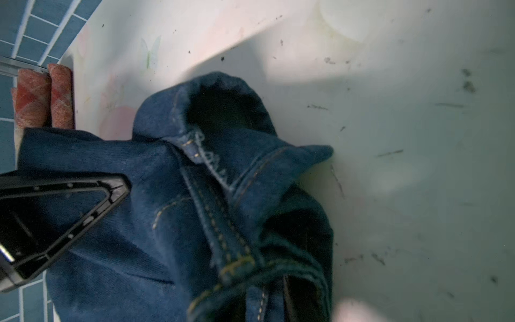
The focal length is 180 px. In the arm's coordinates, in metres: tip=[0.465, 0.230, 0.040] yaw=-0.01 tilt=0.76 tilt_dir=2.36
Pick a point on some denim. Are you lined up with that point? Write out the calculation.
Denim: pixel (145, 254)
Going straight down, the gripper lands at: (278, 255)
Error right in the image ~ -0.085 m
Error up in the image ~ -0.006 m
Image right, in the arm's axes = (cos(yaw), sin(yaw)) = (cos(-0.01), sin(-0.01)) = (1.000, -0.010)
Image up, in the arm's axes = (-sin(yaw), cos(yaw)) = (0.010, 1.000)
Move = error right * image right + error up * image up = -0.085 * (1.000, -0.010) + (-0.006) * (0.010, 1.000) = (-0.085, -0.005) m
New position = tip + move = (0.465, 0.230) + (-0.085, -0.005) = (0.380, 0.225) m
Distance to move = sqrt((-0.085)**2 + (-0.005)**2) = 0.085 m
Lined up (within 0.02 m)? 0.085 >= 0.02, so no
